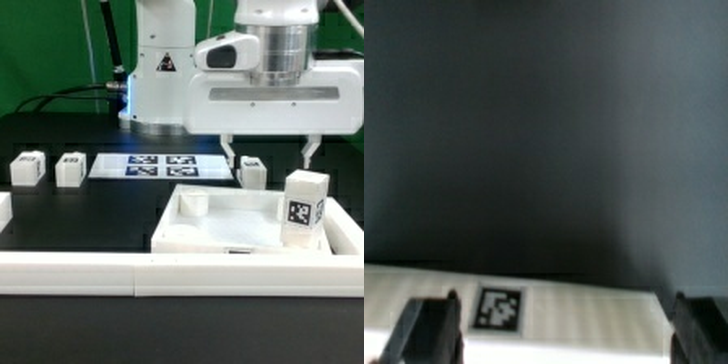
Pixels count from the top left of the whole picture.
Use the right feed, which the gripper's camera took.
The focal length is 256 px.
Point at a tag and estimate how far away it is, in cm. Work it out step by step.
Location: (503, 306)
Endpoints: (478, 307), (518, 311)
Size in the image = √((518 - 478)² + (311 - 307)²) = 40 px
Actual size ≈ 1.9 cm
Depth = focal length · actual size / size in the image = 256 · 1.9 / 40 = 12.2 cm
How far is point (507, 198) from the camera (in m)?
0.131
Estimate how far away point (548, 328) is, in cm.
11.5
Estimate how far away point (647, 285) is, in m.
0.140
